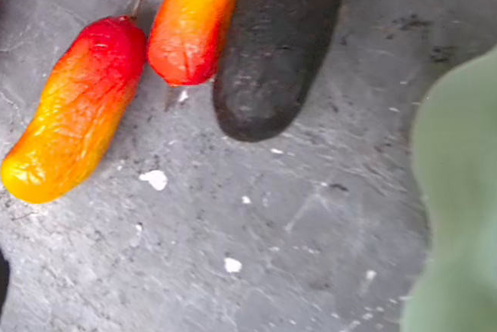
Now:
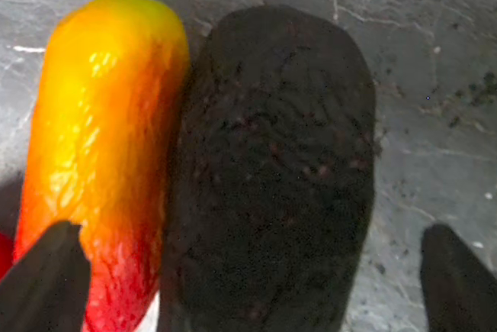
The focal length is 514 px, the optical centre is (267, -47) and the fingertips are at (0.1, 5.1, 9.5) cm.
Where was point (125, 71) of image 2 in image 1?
out of view
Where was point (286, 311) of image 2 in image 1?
[283, 58]
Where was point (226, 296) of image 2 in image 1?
[256, 44]
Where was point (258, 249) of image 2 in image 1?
[275, 23]
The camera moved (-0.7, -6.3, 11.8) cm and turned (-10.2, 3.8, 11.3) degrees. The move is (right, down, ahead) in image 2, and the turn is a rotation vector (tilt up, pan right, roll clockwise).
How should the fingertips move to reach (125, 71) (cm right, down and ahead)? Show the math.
In image 1: out of view, so can't triangulate
Depth ≈ 10.9 cm
Right of the camera ≈ -3.0 cm
Down from the camera ≈ 2.3 cm
Offset = (right, down, depth) - fingertips = (-3.0, 2.3, 10.9) - (0.1, 5.1, 9.5) = (-3.1, -2.8, 1.4) cm
Would the fingertips close on that exact spot? no
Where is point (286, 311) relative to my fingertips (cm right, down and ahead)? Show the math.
In image 1: (283, 58)
Lens distortion: small
Without the rotation = (283, 58) rotated by (10.2, -3.8, -11.3) degrees = (260, -36)
Parallax in y = -36 - 311 = -347 px
Pixels from centre = -36 - (-47) = 11 px
Depth = (focal length * move down - pixels from centre * move ahead) / parallax = (514 * (-6.3) - 11 * 11.8) / (-347) = (-3238.2 - 129.8) / (-347) = -3368 / (-347) = 9.7 cm
Right of the camera ≈ 0.4 cm
Down from the camera ≈ 6.3 cm
Offset = (right, down, depth) - fingertips = (0.4, 6.3, 9.7) - (0.1, 5.1, 9.5) = (0.3, 1.2, 0.2) cm
Would the fingertips close on that exact spot? maybe
